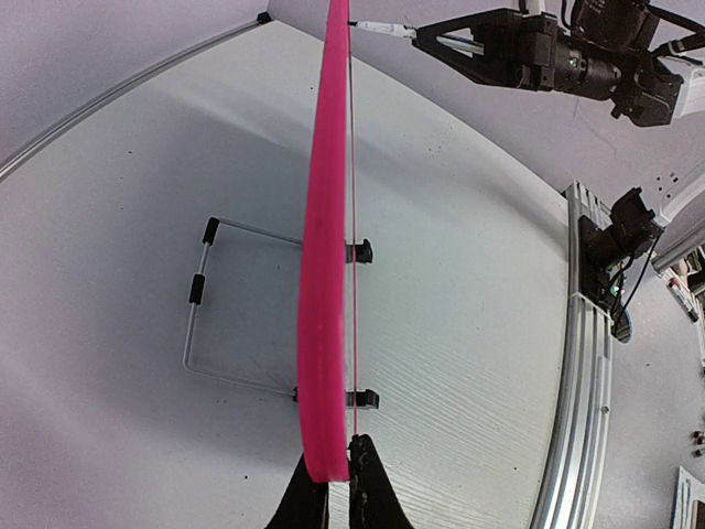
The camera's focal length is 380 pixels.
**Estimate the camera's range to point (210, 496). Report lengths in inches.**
The camera is 9.5 inches from point (210, 496).

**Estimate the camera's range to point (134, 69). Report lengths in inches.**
The camera is 18.4 inches from point (134, 69).

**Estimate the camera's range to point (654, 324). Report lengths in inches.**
The camera is 22.2 inches from point (654, 324).

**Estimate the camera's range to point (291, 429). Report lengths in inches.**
The camera is 11.5 inches from point (291, 429).

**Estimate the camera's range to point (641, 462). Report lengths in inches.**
The camera is 15.0 inches from point (641, 462).

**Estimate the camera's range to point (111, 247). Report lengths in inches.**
The camera is 12.6 inches from point (111, 247).

